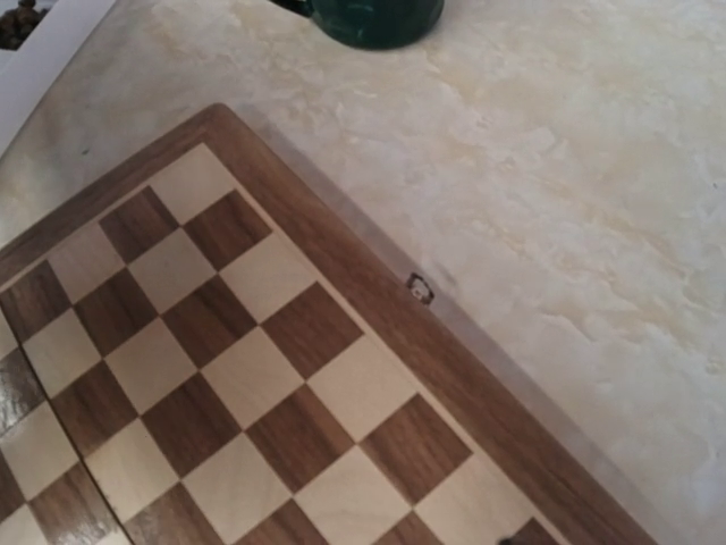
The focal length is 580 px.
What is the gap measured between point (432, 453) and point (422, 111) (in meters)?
0.182

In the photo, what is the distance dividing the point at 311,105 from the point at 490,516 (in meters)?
0.225

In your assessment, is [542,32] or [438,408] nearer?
[438,408]

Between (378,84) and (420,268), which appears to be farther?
(378,84)

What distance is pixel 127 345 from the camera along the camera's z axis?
22.7 centimetres

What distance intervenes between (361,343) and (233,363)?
5.1cm

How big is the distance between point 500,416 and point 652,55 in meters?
0.249

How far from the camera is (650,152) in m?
0.285

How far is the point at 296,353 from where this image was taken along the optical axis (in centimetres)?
22.3

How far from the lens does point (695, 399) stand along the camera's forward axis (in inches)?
8.97

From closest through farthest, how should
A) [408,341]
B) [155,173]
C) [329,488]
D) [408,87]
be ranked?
1. [329,488]
2. [408,341]
3. [155,173]
4. [408,87]

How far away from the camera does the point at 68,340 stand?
22.9 centimetres

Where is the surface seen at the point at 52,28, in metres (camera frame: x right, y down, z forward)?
(-0.189, -0.151, 0.317)

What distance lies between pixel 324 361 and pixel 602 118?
20.3 centimetres

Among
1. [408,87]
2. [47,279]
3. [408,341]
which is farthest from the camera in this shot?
[408,87]

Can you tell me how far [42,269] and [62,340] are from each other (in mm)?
39

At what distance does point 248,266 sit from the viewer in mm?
241

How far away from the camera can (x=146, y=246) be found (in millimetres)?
247

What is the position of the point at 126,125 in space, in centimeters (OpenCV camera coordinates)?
(-13.3, -8.5, 31.4)

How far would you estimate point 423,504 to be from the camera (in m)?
0.195

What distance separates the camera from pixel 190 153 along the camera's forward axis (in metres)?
0.269

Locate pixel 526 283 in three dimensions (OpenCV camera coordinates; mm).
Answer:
(77, 5, 257)

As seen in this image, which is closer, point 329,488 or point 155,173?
point 329,488
